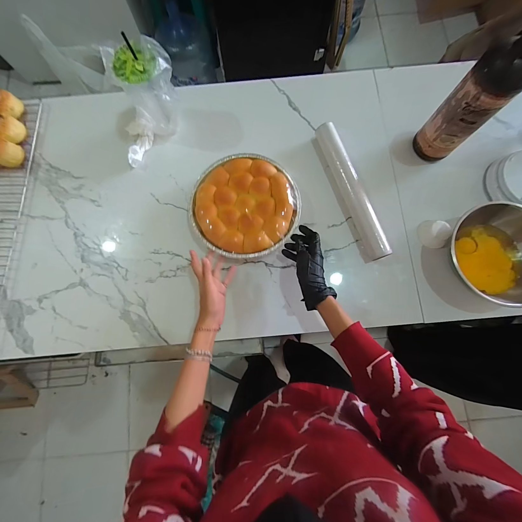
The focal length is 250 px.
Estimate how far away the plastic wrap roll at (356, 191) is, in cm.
54.2
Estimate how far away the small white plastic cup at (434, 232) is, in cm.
53.1
